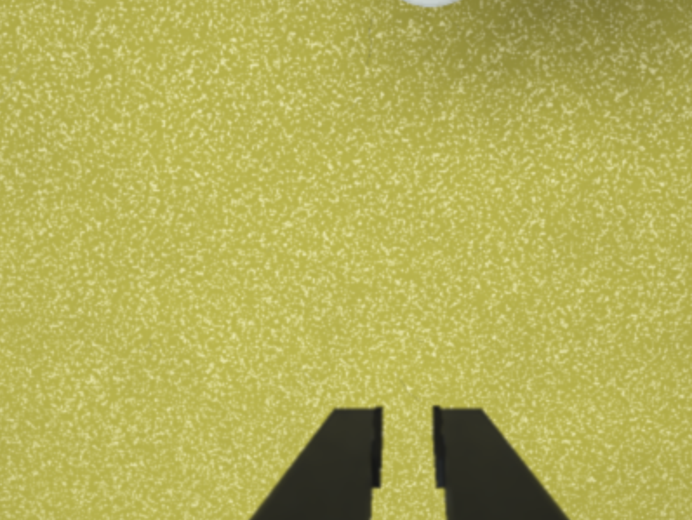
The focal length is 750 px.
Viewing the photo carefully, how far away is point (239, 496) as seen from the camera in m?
0.40

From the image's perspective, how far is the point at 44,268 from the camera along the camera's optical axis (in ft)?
1.17

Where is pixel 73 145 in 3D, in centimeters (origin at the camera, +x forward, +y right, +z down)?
(33.5, -11.9, -5.0)

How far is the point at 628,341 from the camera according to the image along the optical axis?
0.35 m

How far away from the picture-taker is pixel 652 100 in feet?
1.02

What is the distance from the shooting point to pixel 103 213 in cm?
34.5

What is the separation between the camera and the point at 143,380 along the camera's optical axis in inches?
14.75

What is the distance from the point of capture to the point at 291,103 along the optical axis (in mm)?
322

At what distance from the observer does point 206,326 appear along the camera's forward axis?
0.36 meters

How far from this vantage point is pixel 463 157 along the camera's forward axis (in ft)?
1.07
